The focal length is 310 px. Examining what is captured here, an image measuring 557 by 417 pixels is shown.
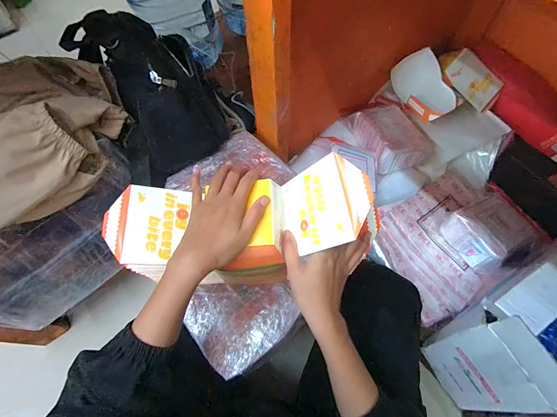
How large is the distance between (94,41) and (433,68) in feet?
2.594

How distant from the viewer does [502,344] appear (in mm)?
433

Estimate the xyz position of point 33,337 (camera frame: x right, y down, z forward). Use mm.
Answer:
(-609, 322, 761)

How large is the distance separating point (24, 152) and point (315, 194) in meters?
0.420

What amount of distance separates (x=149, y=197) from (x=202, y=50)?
800 millimetres

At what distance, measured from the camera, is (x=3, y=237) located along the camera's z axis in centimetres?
49.5

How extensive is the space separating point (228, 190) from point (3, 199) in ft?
1.146

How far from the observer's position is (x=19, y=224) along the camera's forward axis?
19.85 inches

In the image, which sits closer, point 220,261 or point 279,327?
point 220,261

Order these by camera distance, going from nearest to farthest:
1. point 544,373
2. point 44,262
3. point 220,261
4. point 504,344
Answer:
point 220,261 < point 544,373 < point 504,344 < point 44,262

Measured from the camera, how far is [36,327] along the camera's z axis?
0.672m

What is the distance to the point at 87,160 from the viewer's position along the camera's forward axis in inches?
19.96

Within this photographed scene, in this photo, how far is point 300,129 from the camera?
0.802 metres

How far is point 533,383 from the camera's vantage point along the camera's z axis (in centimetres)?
41.2

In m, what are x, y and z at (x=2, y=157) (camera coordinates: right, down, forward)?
(-0.388, -0.072, 0.429)

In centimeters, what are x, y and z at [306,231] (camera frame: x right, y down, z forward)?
(3.6, 2.9, 38.7)

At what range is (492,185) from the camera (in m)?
0.825

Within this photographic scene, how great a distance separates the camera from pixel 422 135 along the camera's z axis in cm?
82.1

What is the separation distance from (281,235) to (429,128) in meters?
0.682

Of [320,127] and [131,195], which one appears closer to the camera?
[131,195]

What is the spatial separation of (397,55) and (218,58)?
0.631 metres

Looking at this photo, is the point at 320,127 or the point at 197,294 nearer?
the point at 197,294

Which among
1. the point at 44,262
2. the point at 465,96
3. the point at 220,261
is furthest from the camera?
the point at 465,96
